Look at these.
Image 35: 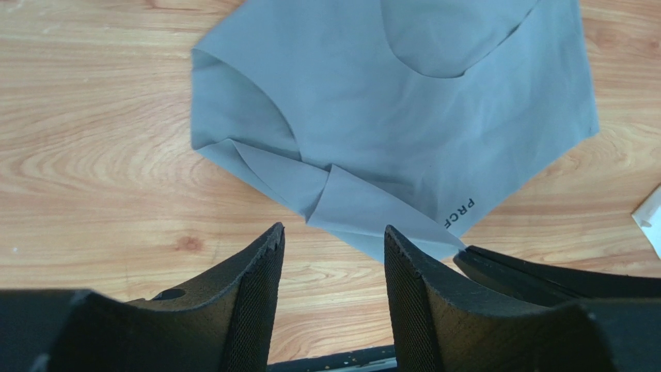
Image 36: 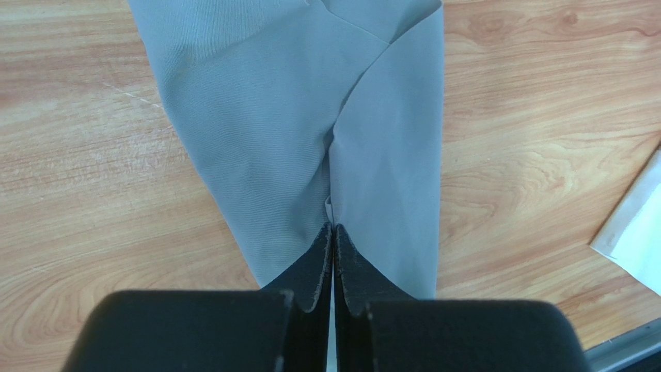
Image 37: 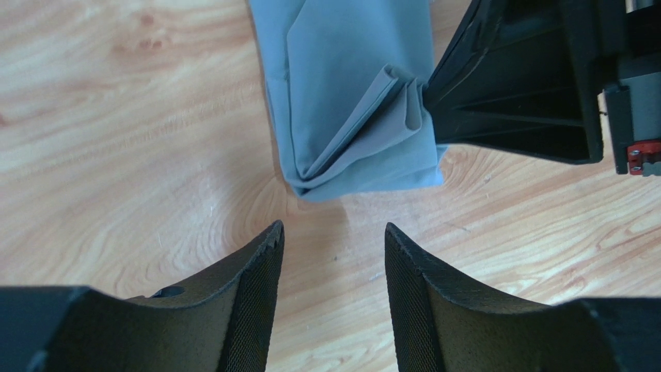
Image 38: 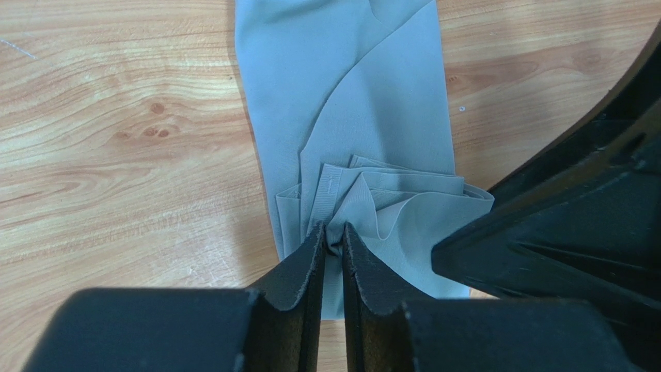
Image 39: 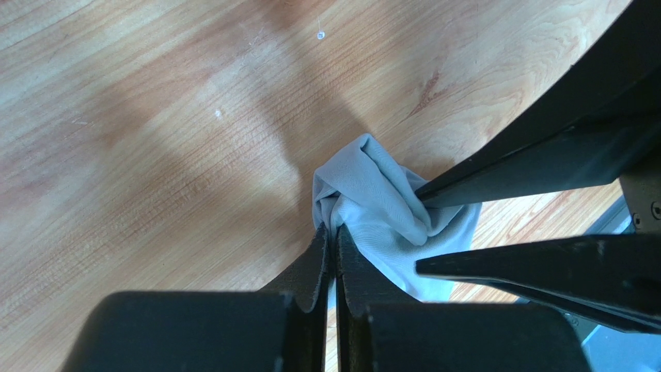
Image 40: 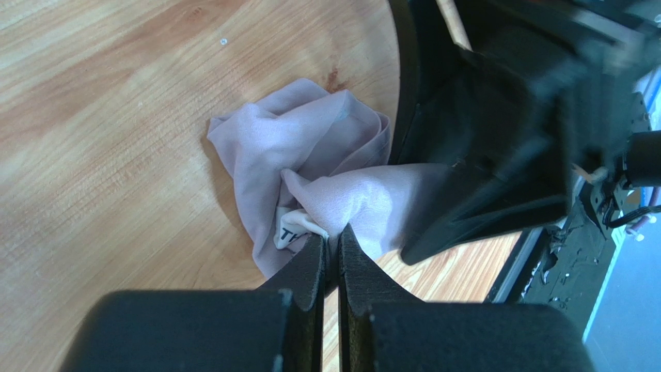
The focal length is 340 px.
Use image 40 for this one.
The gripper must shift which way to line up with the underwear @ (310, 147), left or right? Left.
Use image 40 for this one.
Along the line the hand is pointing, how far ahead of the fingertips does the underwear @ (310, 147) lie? 1.7in.
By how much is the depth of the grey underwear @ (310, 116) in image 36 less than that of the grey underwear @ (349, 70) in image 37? 1.2in.
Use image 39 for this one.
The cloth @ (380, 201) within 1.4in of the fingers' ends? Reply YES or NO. YES.
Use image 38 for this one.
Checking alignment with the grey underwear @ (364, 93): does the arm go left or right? Right.
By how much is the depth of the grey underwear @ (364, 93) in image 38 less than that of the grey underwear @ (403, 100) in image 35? 2.5in.
